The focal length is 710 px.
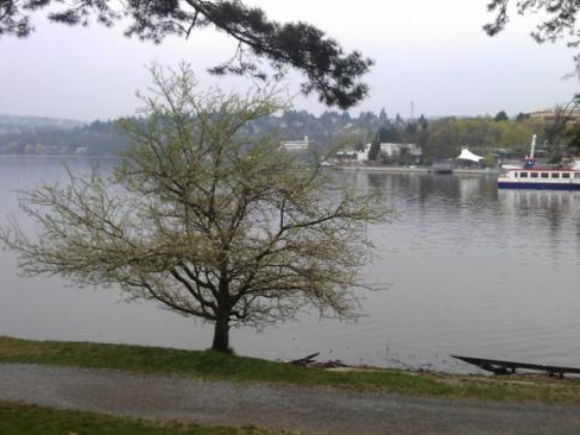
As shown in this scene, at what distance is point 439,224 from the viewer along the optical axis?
1945 inches

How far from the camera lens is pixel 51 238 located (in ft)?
46.6

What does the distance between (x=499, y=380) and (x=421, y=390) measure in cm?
265

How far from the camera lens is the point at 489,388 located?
479 inches

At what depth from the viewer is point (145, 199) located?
1521cm

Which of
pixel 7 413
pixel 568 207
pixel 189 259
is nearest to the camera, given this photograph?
pixel 7 413

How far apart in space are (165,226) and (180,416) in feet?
16.9

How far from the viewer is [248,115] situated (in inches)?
554

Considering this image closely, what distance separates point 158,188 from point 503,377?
839 cm

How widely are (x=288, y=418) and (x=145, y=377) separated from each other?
3.09m

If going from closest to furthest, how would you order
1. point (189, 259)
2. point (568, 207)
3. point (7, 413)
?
1. point (7, 413)
2. point (189, 259)
3. point (568, 207)

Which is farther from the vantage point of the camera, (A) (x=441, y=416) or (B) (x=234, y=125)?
(B) (x=234, y=125)

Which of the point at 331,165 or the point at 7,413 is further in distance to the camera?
the point at 331,165

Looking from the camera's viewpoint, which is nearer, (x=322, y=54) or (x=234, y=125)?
(x=322, y=54)

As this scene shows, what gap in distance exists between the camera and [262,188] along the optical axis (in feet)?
44.4

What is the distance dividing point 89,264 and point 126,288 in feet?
4.49

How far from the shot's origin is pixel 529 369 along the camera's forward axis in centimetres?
1665

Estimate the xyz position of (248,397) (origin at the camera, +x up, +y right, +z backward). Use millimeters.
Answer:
(-2795, -636, -10975)

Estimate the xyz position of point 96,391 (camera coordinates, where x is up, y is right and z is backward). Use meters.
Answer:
(-2.70, -2.99, -11.00)

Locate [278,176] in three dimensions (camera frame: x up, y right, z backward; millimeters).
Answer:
(796, -219, -13710)

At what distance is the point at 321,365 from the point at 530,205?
187 feet

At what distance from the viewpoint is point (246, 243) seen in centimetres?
1366

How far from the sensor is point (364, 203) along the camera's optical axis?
14.2m
